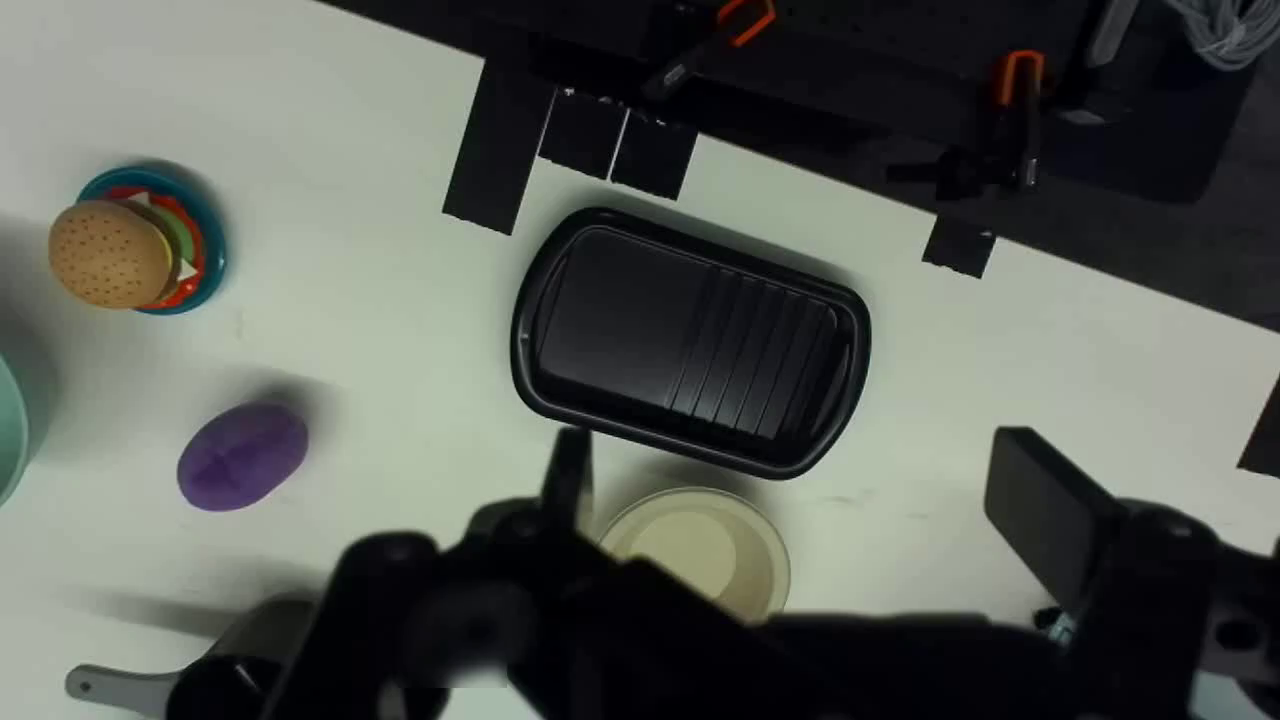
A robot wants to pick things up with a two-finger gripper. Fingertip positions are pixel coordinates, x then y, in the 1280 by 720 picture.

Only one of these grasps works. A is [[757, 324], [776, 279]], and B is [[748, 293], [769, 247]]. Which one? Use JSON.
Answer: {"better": "B", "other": "too_narrow"}

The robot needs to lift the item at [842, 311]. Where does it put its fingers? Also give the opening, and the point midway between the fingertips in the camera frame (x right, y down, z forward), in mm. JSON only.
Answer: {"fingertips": [[652, 452], [671, 399]], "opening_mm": 45, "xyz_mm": [14, 49, 560]}

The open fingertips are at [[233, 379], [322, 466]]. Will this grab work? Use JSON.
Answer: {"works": false, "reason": "slips"}

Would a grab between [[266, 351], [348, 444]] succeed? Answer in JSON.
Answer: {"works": false, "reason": "misses"}

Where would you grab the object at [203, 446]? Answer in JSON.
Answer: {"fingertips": [[199, 409], [290, 493]]}

